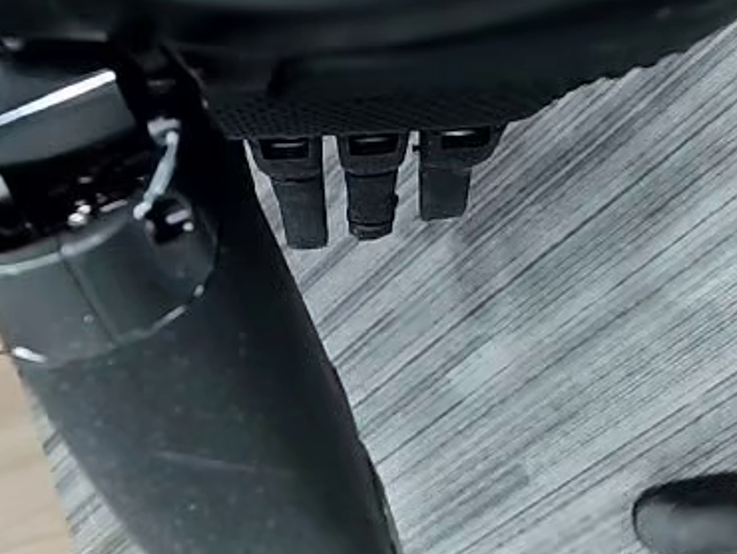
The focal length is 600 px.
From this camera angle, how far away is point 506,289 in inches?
24.42

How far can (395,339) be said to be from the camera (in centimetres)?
64.9

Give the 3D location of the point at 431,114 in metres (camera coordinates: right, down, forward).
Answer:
(0.007, -0.020, 0.075)

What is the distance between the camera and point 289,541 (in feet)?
0.233

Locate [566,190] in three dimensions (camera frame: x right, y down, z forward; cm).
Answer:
(18.8, -8.3, 61.1)

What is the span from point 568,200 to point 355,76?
582mm

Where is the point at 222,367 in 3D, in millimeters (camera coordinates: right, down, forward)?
(-16, 10, 62)

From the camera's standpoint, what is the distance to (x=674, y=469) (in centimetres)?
57.6

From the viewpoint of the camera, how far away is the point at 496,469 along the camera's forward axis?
0.614m

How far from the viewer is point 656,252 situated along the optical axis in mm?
588

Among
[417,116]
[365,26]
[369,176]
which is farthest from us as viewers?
[369,176]

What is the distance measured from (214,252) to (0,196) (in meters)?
0.023

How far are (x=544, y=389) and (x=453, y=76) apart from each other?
22.84 inches

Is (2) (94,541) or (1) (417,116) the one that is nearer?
(1) (417,116)

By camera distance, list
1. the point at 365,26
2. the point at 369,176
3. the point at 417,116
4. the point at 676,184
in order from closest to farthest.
the point at 365,26 → the point at 417,116 → the point at 369,176 → the point at 676,184

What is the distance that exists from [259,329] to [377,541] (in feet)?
0.117

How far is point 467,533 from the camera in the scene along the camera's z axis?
618 millimetres

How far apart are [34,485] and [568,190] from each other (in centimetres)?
69.8

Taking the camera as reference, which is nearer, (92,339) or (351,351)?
(92,339)

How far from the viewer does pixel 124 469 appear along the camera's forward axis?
0.063m

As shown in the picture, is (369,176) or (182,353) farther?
(369,176)

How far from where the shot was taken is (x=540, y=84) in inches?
2.79

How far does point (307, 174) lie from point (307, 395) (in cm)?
7.3
